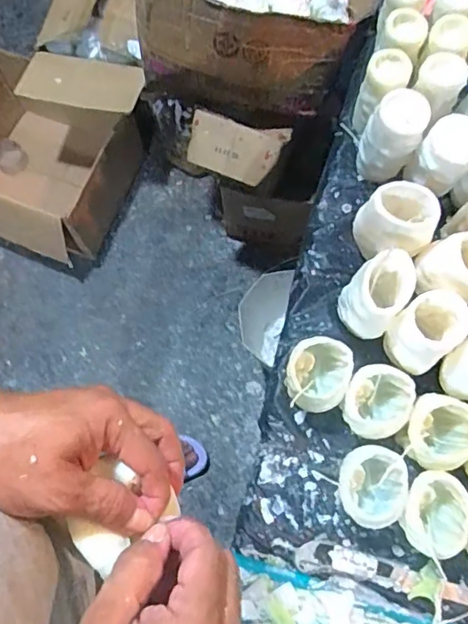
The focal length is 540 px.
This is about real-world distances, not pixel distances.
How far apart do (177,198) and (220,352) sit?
0.451m

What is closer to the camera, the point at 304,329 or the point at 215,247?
the point at 304,329

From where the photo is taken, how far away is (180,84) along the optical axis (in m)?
0.956

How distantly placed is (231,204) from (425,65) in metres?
0.752

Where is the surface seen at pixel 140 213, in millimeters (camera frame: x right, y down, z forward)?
(-253, -265, 1453)

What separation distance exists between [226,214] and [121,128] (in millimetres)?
329

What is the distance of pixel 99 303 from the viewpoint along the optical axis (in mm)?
1376

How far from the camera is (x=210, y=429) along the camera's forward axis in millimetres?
1258

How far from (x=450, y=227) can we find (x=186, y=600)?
52.2 cm

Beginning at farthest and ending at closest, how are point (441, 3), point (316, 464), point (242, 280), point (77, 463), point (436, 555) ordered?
point (242, 280) > point (441, 3) > point (316, 464) > point (436, 555) > point (77, 463)

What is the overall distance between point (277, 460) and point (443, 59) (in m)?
0.508

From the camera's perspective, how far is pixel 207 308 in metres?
1.375

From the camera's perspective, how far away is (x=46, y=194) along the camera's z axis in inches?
58.09

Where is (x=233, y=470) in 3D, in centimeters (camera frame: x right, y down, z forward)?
(-0.2, 36.7, 124.0)

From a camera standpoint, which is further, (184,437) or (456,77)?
(184,437)

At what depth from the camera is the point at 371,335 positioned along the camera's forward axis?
1.974 ft

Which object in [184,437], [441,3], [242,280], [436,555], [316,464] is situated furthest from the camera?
[242,280]

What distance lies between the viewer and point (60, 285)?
1.395 meters

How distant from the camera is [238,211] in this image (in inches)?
54.71

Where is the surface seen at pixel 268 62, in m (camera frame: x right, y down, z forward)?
(0.057, -0.409, 0.884)

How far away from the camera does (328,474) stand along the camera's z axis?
1.965 ft

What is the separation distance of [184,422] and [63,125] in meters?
0.878

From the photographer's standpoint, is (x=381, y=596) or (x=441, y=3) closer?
(x=381, y=596)
